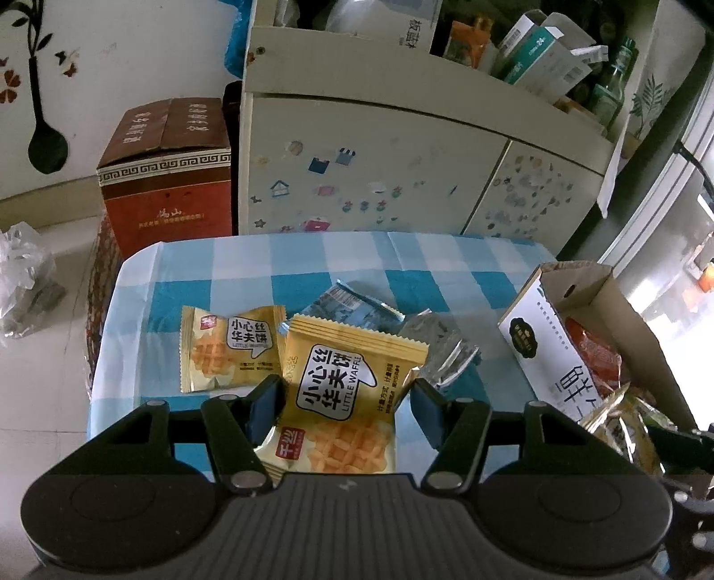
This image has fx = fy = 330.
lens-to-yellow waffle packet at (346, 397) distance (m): 0.137
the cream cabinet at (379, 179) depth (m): 0.310
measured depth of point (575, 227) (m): 0.462
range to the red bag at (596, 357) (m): 0.261
